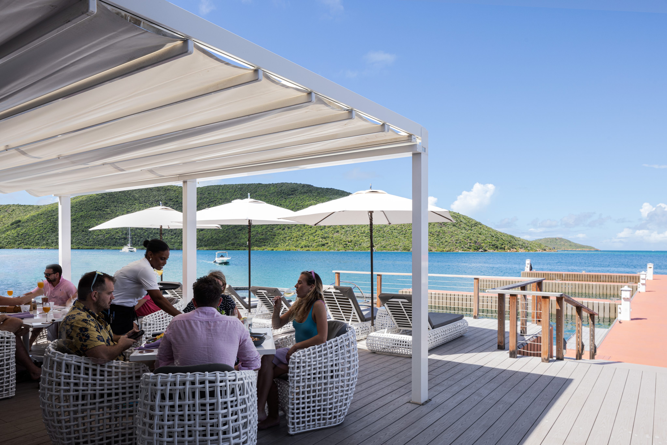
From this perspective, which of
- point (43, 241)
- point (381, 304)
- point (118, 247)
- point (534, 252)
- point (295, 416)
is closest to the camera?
point (295, 416)

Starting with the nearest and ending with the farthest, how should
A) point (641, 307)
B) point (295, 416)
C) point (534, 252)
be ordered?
point (295, 416)
point (641, 307)
point (534, 252)

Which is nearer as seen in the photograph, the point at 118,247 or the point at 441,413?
the point at 441,413

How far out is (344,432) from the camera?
318 centimetres

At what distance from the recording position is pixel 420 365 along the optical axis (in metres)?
3.76

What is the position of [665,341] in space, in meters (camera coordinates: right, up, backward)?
(7.46, -2.67, -9.46)

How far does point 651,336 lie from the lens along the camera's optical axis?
390 inches

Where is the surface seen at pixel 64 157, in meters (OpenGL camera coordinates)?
(-2.58, 0.62, -4.05)

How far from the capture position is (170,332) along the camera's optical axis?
7.94 ft

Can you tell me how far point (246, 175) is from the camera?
511 cm

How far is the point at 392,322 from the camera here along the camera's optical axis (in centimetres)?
628

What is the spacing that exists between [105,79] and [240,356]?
1.75 m

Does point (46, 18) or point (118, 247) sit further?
point (118, 247)

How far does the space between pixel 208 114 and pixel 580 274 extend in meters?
22.8

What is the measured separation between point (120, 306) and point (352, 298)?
3.30m

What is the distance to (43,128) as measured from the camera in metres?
3.04

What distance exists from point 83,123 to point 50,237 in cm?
3372

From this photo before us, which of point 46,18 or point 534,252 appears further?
point 534,252

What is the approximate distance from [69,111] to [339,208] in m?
3.79

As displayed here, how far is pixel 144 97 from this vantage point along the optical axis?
2461mm

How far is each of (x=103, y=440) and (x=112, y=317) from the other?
1.26m

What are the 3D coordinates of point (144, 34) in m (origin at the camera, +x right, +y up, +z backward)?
(-0.79, 0.78, -1.76)

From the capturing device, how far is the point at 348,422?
11.0 feet
